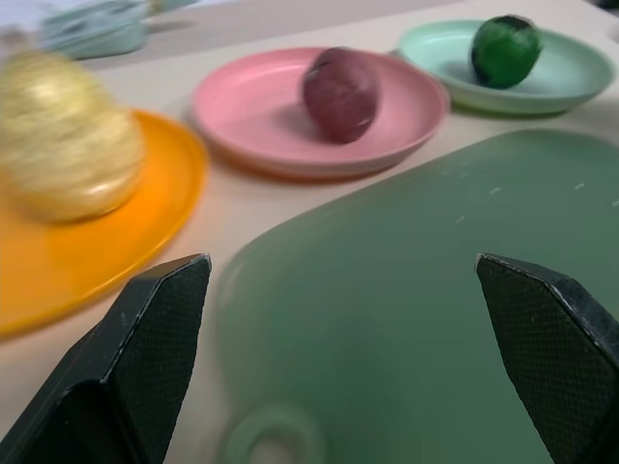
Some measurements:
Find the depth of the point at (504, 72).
Approximately 32.5 centimeters.
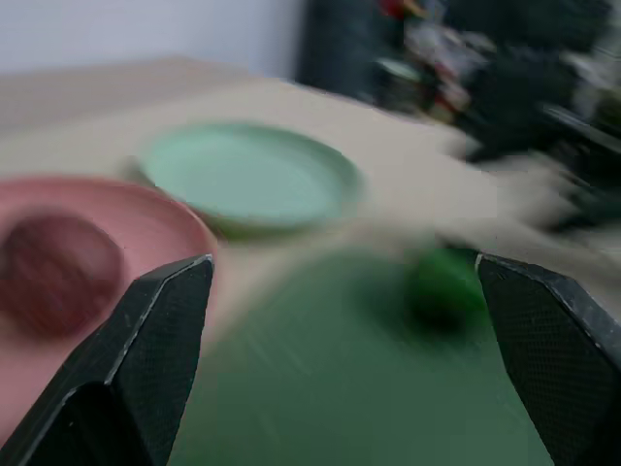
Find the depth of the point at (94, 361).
Approximately 5.8 centimeters.
